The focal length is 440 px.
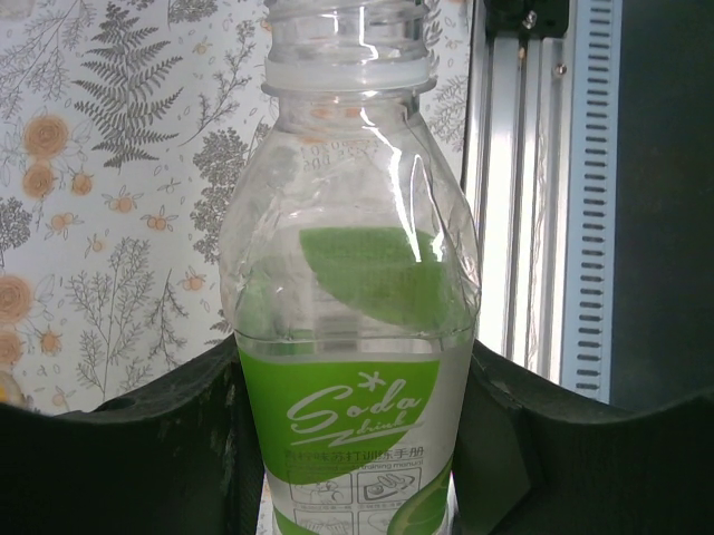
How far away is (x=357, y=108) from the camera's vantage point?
0.252 feet

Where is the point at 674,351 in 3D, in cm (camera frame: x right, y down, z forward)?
(26.6, 6.9, 35.8)

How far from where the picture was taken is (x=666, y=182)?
37.3cm

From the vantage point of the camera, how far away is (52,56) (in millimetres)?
396

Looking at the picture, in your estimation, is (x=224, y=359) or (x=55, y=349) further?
(x=55, y=349)

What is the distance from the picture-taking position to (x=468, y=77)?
0.386 metres

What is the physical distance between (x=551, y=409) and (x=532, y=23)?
0.407 m

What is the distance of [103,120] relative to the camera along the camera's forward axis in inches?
15.30

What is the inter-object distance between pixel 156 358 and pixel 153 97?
231 mm

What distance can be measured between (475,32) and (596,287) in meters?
0.248

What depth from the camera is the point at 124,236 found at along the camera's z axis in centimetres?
37.7

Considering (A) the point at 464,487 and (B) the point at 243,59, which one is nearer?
(A) the point at 464,487

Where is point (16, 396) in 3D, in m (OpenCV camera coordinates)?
(-0.279, 0.106, 0.359)

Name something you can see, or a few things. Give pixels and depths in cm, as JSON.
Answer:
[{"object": "green-labelled bottle", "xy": [357, 334], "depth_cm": 8.3}, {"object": "green label", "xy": [351, 279], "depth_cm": 8.0}]

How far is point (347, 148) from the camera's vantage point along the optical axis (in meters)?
0.080

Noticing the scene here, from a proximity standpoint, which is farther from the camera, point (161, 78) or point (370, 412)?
point (161, 78)

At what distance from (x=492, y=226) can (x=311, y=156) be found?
317mm

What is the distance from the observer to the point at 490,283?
366 mm
